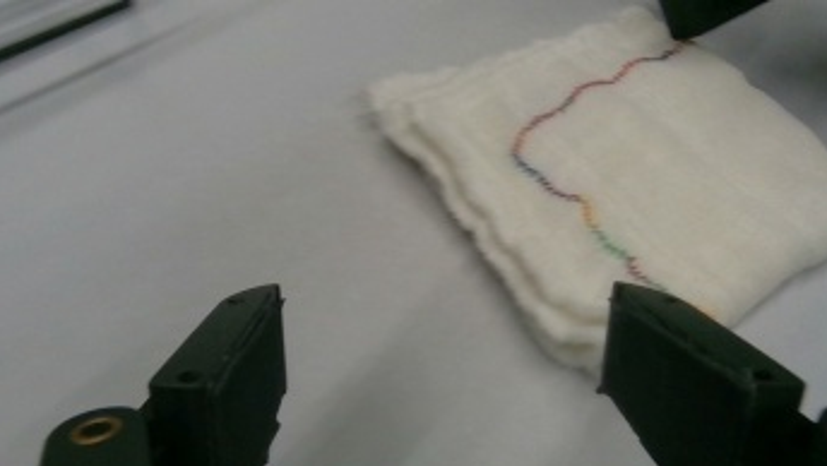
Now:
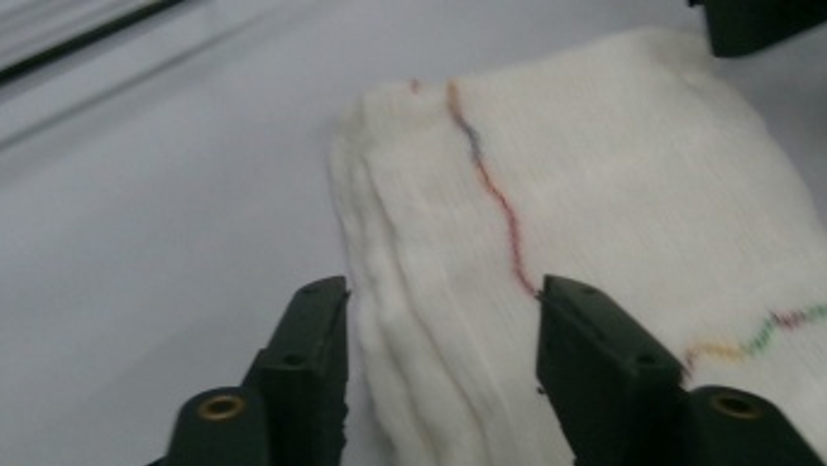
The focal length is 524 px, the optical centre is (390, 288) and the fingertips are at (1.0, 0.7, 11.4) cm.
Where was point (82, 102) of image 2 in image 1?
[13, 101]
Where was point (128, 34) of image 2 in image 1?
[55, 45]
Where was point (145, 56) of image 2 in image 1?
[72, 61]
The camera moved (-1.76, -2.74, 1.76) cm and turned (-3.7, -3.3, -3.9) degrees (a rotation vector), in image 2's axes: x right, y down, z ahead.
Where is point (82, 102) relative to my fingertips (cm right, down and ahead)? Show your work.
Match in image 1: (13, 101)
Lens distortion: small
Corrected for the turn = (13, 101) rotated by (3.7, 3.3, 3.9) degrees = (62, 46)
Disparity in y = 46 - 102 = -56 px
Pixels from centre = 46 - 288 = -242 px
Depth = (focal length * move down - pixels from centre * move ahead) / disparity = (524 * (-2.74) - (-242) * 1.76) / (-56) = (-1435.76 - (-425.92)) / (-56) = -1009.84 / (-56) = 18.0 cm
Right of the camera ≈ -10.7 cm
Down from the camera ≈ -6.5 cm
From the fingertips = (right, down, depth) - fingertips = (-10.7, -6.5, 18.0) - (1.0, 0.7, 11.4) = (-11.7, -7.2, 6.6) cm
Would closing now pinch that exact spot? no
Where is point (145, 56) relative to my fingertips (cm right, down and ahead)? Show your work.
Match in image 1: (72, 61)
Lens distortion: small
Corrected for the turn = (72, 61) rotated by (3.7, 3.3, 3.9) degrees = (120, 7)
Disparity in y = 7 - 56 = -49 px
Pixels from centre = 7 - 288 = -281 px
Depth = (focal length * move down - pixels from centre * move ahead) / disparity = (524 * (-2.74) - (-281) * 1.76) / (-49) = (-1435.76 - (-494.56)) / (-49) = -941.2 / (-49) = 19.2 cm
Right of the camera ≈ -9.1 cm
Down from the camera ≈ -8.7 cm
From the fingertips = (right, down, depth) - fingertips = (-9.1, -8.7, 19.2) - (1.0, 0.7, 11.4) = (-10.1, -9.4, 7.8) cm
Would closing now pinch that exact spot? no
